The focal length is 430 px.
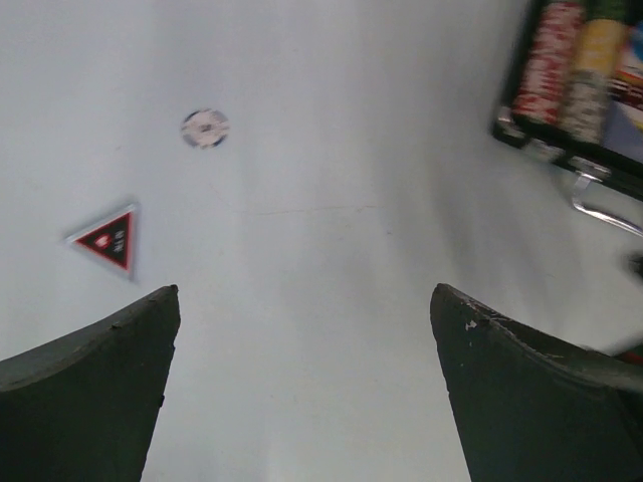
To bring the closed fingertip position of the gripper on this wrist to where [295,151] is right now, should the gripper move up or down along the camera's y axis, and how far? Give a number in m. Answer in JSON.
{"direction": "up", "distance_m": 0.105}

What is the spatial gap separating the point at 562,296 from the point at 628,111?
20.2 cm

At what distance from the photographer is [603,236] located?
43.3 centimetres

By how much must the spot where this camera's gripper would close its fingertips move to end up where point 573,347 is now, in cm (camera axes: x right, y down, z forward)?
(6.0, 0.3, -5.6)

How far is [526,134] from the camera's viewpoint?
0.41 meters

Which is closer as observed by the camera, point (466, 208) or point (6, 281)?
point (6, 281)

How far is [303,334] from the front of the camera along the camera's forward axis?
369 mm

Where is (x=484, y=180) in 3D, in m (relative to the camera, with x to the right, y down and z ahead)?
(0.161, -0.060, 0.431)

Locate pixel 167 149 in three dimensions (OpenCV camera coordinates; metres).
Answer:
(-0.143, -0.085, 0.395)

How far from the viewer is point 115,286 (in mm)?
358

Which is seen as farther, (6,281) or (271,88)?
(271,88)

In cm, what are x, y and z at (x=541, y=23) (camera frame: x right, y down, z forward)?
(22.5, -22.4, 44.9)

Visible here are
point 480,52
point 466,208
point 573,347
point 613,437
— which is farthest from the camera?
point 480,52

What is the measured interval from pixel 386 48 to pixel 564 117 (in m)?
0.19

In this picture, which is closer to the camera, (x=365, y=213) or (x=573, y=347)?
(x=573, y=347)

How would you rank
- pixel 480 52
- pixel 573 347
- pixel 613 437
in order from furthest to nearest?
pixel 480 52, pixel 573 347, pixel 613 437

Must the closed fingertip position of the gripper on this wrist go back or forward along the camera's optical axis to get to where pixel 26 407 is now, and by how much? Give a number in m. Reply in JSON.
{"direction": "back", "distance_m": 0.081}

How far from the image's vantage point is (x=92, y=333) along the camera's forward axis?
98 millimetres

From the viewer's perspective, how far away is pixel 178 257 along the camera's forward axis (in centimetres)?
37.2

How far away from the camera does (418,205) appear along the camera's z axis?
1.360 feet

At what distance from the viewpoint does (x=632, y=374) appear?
0.249 ft

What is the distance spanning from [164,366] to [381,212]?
0.991 ft

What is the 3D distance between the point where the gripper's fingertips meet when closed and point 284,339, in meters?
0.23

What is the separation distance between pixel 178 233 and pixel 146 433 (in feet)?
0.91

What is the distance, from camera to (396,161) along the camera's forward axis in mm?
424

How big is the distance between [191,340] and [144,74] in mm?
259

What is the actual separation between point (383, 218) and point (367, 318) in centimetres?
9.5
